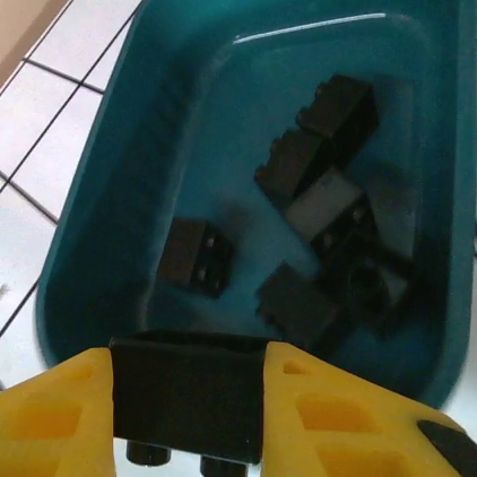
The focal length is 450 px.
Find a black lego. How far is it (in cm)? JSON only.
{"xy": [188, 400], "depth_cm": 8.5}
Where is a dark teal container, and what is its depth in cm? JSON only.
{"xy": [154, 194], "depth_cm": 25.9}
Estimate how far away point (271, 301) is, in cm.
18.0
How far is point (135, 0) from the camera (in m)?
0.38
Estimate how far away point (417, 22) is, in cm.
22.7
